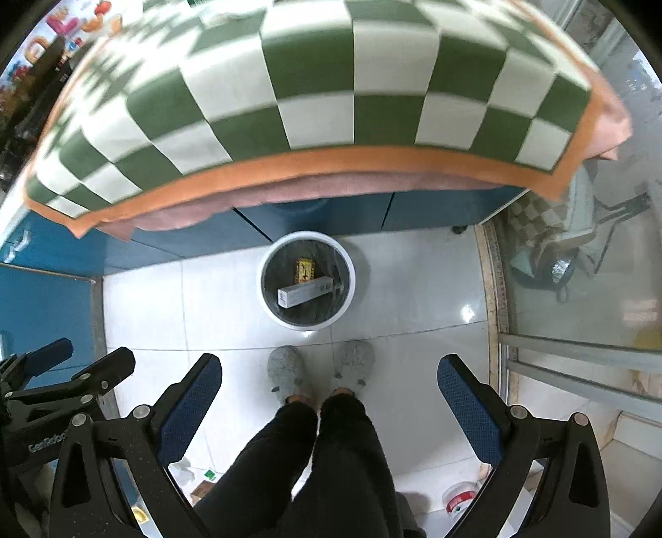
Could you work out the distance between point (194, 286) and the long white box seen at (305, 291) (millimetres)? 515
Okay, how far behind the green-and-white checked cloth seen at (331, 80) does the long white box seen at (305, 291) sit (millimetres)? 551
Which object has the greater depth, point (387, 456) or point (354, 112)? point (387, 456)
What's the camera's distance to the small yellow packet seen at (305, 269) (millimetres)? 814
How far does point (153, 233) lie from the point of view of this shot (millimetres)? 551
